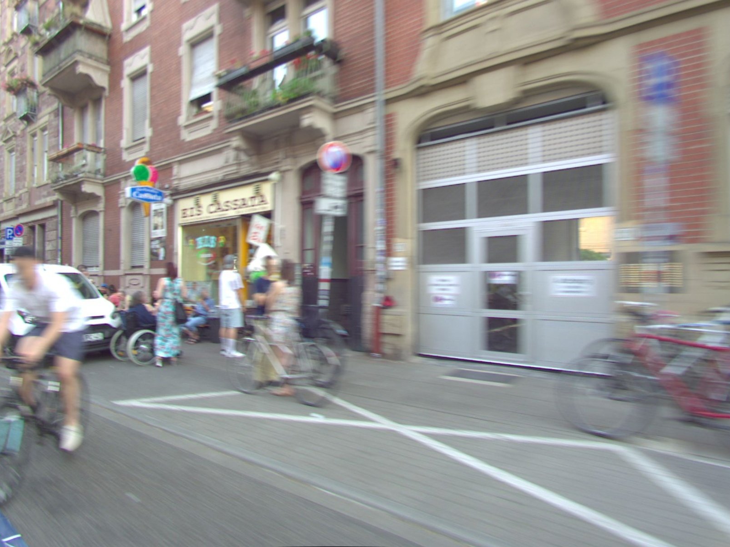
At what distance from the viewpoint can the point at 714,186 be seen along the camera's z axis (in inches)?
210

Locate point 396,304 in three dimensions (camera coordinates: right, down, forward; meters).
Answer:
(0.52, 0.51, 7.67)

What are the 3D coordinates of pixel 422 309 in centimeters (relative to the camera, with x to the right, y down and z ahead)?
(95, 59, 770)

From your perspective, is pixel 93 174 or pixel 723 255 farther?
pixel 93 174

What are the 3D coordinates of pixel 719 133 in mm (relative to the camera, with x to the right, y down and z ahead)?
(3920, -1512, 5315)

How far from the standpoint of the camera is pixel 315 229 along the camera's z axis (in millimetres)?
9639

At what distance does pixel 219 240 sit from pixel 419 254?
5107 millimetres

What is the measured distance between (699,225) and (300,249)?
20.9ft

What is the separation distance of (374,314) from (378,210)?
5.73ft

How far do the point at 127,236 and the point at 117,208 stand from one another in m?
0.95

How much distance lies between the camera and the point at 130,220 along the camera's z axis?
13.2 metres

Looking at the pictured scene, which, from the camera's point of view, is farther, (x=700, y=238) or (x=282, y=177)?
(x=282, y=177)

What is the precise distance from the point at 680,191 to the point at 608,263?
1.11 m

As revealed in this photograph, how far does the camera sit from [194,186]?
11.1 metres

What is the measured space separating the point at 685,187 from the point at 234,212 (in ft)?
26.5

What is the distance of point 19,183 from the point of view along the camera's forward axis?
18.5m

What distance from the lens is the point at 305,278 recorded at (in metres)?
9.06

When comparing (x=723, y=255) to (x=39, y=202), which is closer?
(x=723, y=255)

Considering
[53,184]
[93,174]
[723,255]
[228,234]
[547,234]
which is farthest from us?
[53,184]

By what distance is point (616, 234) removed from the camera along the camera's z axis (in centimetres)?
607

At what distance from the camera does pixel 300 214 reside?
9259mm

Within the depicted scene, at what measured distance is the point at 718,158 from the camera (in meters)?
5.28

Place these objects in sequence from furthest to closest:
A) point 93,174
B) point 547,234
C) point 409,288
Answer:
point 93,174 > point 409,288 > point 547,234
